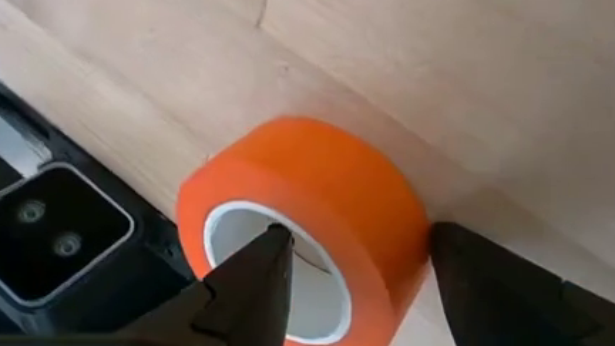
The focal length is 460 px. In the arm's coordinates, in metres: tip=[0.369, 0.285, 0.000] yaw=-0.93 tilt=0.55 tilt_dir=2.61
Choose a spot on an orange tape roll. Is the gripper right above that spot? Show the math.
Orange tape roll: pixel (306, 238)
Spot straight below the gripper: (363, 240)
Error right in the picture: about -0.007 m
Error up in the picture: about 0.009 m
Picture right, in the arm's axes = (cos(yaw), sin(yaw)) = (cos(-0.93), sin(-0.93)) = (0.598, -0.802)
Picture up, in the arm's axes = (-sin(yaw), cos(yaw)) = (0.802, 0.598)
Move = error right * picture right + error up * picture up = -0.007 * (0.598, -0.802) + 0.009 * (0.802, 0.598) = (0.003, 0.011) m
New position = tip + move = (0.369, 0.285) + (0.003, 0.011) = (0.372, 0.296) m
Distance to move = sqrt(0.003^2 + 0.011^2) = 0.011 m
Lined up (within 0.02 m)? 0.011 < 0.02, so yes
